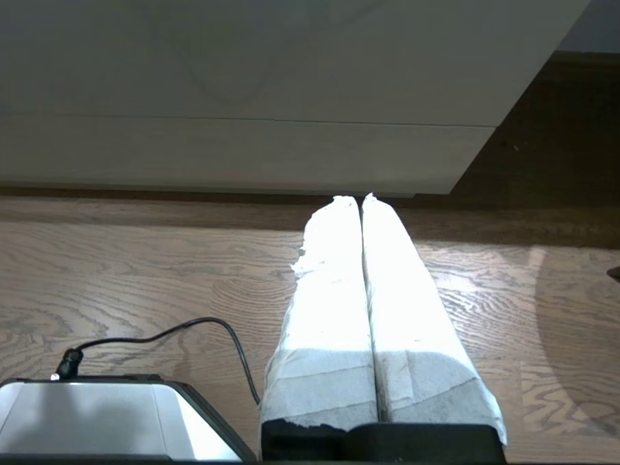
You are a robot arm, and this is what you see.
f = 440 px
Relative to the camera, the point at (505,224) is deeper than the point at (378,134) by 26cm.
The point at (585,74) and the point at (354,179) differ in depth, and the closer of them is the point at (354,179).
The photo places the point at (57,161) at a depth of 79cm.
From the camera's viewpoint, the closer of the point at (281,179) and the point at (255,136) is the point at (255,136).
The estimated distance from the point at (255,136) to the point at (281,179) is 15cm.
